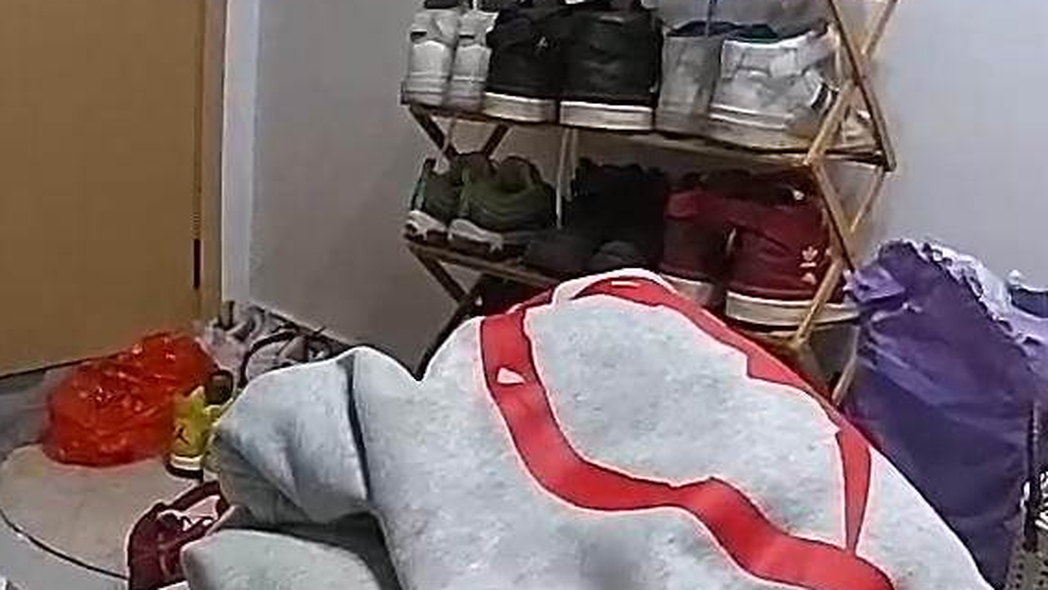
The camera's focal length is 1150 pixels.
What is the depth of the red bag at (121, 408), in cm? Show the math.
Real size ~ 30.2 cm
Edges: (41, 444), (214, 368)
Apparent size = sqrt((214 - 41)**2 + (444 - 368)**2) = 189 px
Distance = focal length * real size / apparent size = 1150 * 30.2 / 189 = 183.8 cm
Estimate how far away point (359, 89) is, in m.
2.06
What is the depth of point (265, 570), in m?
0.30
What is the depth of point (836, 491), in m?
0.28
